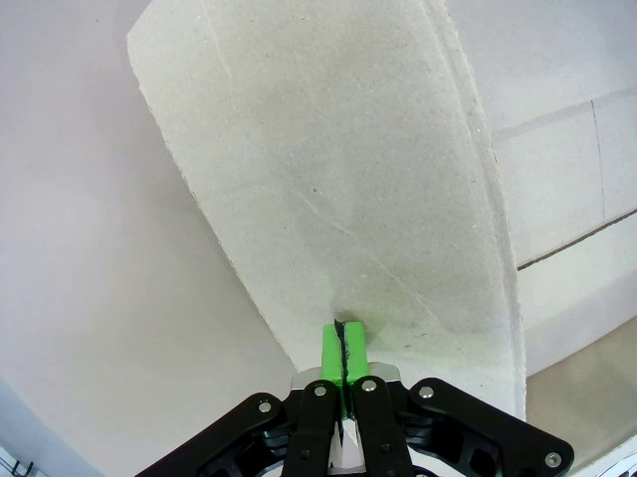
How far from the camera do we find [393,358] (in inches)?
5.73

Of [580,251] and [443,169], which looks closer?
[443,169]

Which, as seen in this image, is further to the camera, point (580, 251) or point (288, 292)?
point (580, 251)

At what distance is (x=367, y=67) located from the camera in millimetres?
92

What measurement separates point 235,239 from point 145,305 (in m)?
0.128

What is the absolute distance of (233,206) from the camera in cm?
13.7

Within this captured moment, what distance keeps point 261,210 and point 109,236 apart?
0.135 meters

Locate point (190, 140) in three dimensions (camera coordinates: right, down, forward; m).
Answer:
(-0.048, -0.039, 0.130)

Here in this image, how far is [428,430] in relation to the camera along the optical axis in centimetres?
9.2

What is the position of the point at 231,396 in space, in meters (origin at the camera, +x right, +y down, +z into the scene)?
(-0.068, 0.123, 0.266)

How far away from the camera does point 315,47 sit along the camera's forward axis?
9.4 cm

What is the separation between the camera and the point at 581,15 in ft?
0.472

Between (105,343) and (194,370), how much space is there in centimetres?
7.8

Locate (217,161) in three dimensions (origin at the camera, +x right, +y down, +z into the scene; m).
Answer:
(-0.037, -0.030, 0.129)

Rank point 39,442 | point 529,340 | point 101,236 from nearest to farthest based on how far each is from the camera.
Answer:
point 101,236, point 529,340, point 39,442

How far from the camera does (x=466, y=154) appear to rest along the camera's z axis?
0.094 meters

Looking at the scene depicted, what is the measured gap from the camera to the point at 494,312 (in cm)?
11.7

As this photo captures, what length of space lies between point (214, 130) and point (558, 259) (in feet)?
0.764

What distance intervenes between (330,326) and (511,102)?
0.156 m

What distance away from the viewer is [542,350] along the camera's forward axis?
249 mm

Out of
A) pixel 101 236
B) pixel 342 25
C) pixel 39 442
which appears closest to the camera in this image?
pixel 342 25

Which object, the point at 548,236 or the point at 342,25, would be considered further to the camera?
the point at 548,236

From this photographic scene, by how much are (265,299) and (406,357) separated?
0.066 metres
